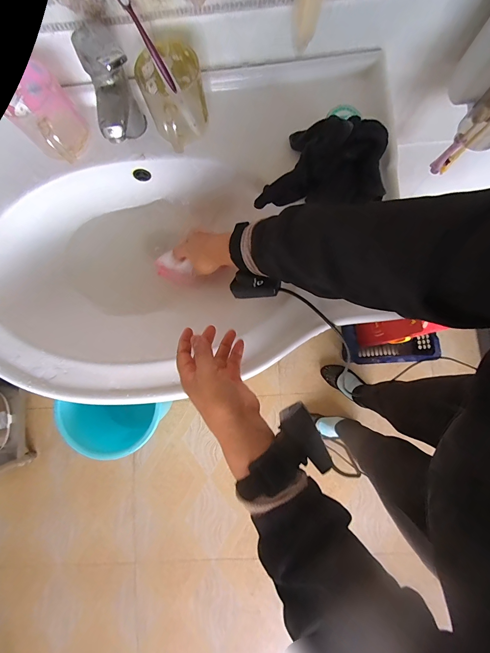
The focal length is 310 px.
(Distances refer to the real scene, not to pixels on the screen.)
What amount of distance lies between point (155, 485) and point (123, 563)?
1.101ft

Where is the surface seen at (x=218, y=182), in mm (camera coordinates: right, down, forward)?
(-44, -244, 521)

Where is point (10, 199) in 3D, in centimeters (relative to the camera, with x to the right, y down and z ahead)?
(-38.0, -20.5, 49.7)

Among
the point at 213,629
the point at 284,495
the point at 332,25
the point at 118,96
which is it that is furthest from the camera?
the point at 213,629

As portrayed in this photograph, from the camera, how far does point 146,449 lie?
1.23 metres

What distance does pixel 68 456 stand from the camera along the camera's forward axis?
4.152ft

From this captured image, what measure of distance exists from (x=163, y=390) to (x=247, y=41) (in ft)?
1.70

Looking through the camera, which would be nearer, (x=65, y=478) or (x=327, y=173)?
(x=327, y=173)

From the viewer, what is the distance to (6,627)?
119.6 centimetres

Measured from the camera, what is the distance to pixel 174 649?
116.0 centimetres

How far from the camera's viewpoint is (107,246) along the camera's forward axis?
0.59m

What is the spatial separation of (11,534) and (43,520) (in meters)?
0.12

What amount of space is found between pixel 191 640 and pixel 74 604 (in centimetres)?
46.9

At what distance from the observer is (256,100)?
472 mm

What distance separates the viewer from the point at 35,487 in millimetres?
1206

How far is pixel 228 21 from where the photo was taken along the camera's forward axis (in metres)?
0.42

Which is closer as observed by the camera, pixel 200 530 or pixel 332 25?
pixel 332 25

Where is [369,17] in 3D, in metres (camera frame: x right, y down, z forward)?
(0.172, -0.430, 0.428)

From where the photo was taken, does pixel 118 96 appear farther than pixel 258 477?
Yes

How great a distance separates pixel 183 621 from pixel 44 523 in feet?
2.15

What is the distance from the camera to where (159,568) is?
1222 mm

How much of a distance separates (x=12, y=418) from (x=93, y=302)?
3.035 feet

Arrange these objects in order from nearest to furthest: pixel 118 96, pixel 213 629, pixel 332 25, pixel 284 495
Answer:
pixel 284 495 → pixel 118 96 → pixel 332 25 → pixel 213 629
